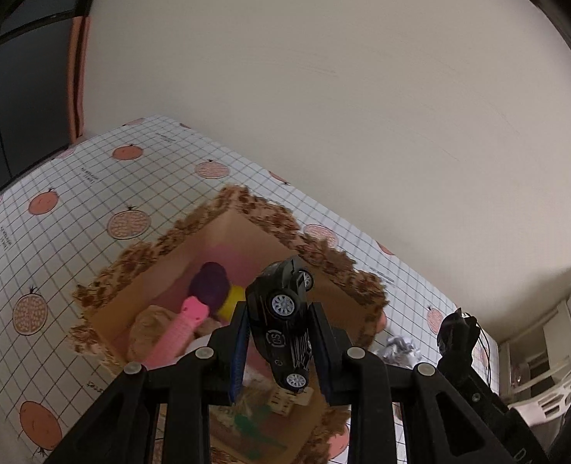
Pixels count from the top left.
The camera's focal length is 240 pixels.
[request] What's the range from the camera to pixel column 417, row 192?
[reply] The camera is 47 cm from pixel column 417, row 192.
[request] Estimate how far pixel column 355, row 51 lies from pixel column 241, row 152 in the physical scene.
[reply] About 38 cm apart.
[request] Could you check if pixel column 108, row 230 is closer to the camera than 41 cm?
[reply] Yes
